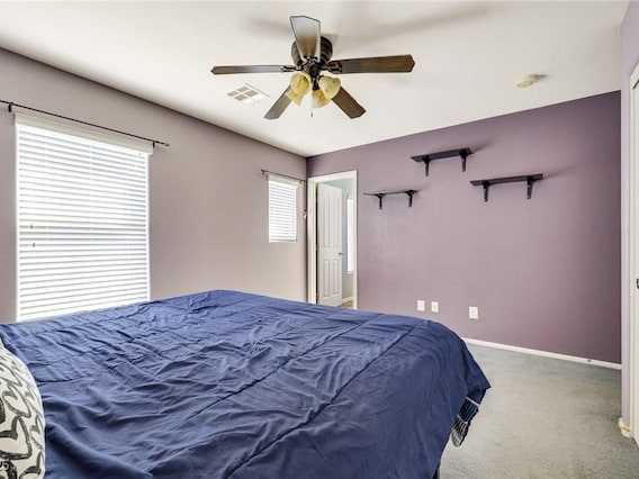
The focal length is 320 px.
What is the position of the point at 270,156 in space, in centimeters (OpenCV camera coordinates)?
(-69, -115, 439)

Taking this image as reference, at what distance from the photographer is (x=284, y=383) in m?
0.99

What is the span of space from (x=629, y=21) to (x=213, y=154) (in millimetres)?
3437

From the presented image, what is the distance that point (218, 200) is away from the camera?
143 inches

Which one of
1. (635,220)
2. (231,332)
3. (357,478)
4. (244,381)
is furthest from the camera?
(635,220)

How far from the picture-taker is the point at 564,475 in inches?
63.6

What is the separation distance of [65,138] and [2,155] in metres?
0.43

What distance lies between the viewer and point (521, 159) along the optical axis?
3.39 m

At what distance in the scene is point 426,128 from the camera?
384 cm

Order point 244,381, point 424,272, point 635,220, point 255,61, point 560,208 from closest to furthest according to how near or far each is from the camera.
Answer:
point 244,381 → point 635,220 → point 255,61 → point 560,208 → point 424,272

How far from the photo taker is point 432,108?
3242mm

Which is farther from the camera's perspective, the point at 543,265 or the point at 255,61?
the point at 543,265

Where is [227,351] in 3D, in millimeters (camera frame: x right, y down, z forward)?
(-372, 451, 1264)

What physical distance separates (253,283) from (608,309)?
362 cm

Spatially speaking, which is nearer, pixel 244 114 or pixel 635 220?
pixel 635 220

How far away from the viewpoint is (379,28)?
2.04 m

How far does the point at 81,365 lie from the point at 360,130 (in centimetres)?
356

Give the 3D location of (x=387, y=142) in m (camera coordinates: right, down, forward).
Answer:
(0.89, -1.29, 4.26)

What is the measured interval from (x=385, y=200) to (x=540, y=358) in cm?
237

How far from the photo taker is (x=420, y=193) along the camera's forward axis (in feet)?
13.1

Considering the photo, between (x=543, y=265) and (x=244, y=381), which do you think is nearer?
(x=244, y=381)

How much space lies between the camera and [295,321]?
174 cm

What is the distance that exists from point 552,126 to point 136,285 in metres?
4.30
